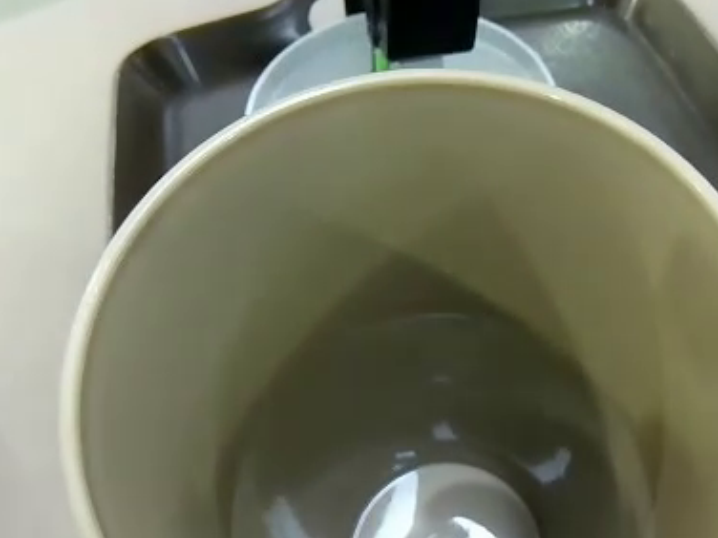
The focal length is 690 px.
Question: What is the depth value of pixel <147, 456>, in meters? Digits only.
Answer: 0.103

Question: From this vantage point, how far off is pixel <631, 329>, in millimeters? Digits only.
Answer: 119

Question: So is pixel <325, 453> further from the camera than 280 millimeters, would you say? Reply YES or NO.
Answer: NO

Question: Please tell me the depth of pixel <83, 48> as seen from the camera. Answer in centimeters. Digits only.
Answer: 38.9

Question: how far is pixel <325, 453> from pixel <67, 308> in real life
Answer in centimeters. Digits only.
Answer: 17.9

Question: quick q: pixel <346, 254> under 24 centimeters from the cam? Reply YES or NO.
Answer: YES

